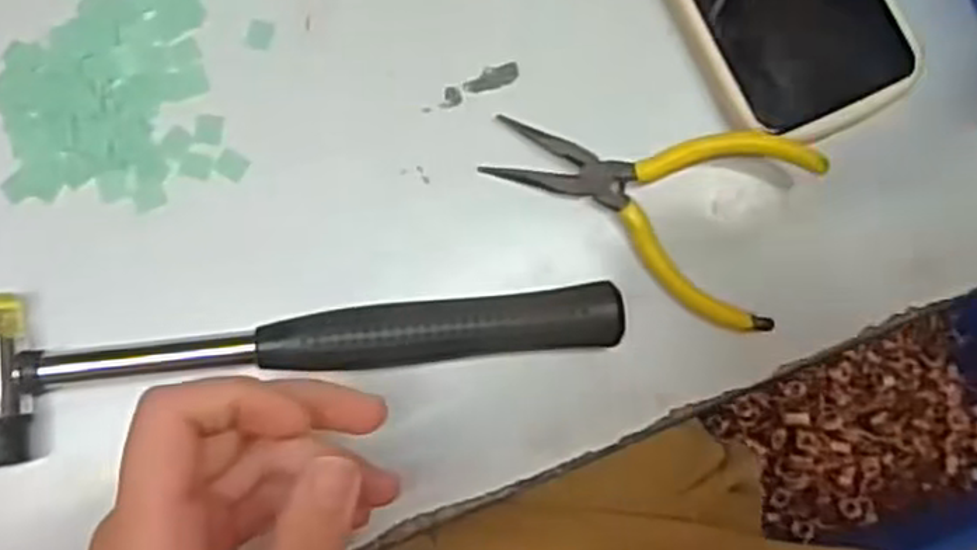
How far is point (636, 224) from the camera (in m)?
0.353
